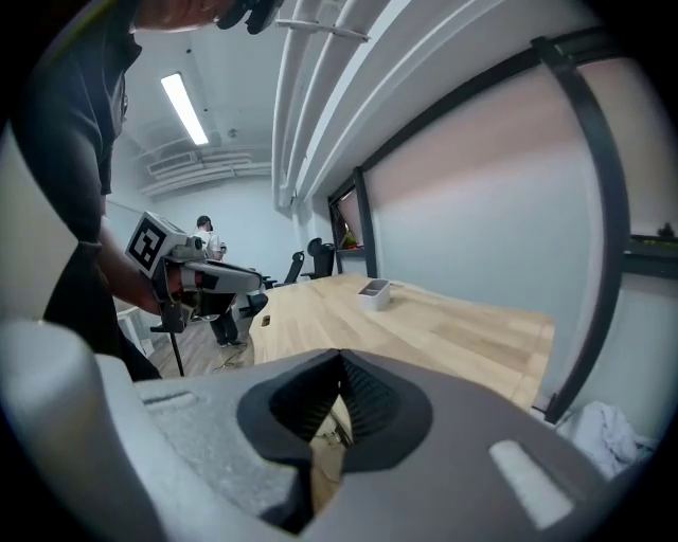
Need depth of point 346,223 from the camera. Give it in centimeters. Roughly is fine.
The depth is 250 cm.

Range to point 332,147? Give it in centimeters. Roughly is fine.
Maybe 146 cm.

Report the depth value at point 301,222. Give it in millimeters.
Looks like 3243 mm.

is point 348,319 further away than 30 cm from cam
Yes

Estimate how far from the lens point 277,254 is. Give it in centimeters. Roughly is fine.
Maybe 330 cm.

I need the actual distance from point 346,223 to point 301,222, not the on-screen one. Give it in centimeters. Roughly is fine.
Approximately 121 cm.

